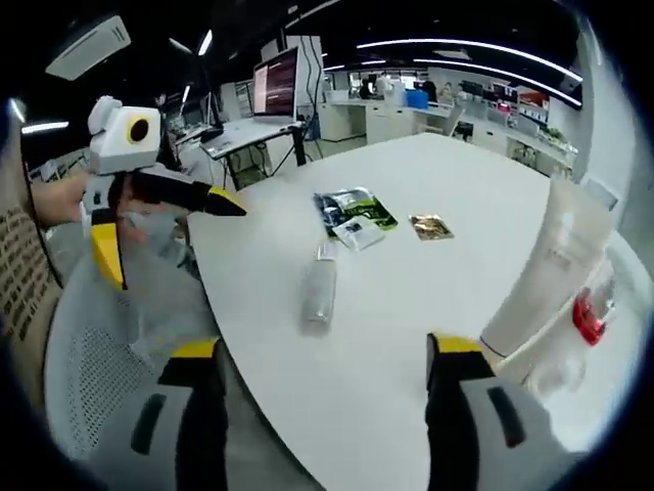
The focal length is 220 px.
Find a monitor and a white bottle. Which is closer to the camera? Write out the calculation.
Monitor: at (273, 74), depth ≈ 51.5 cm
White bottle: at (319, 292), depth ≈ 22.8 cm
Depths: 22.8 < 51.5
Answer: white bottle
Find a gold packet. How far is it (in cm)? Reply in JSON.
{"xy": [430, 227], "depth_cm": 32.9}
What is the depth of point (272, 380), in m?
0.175
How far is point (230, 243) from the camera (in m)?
0.353
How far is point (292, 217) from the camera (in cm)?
39.5
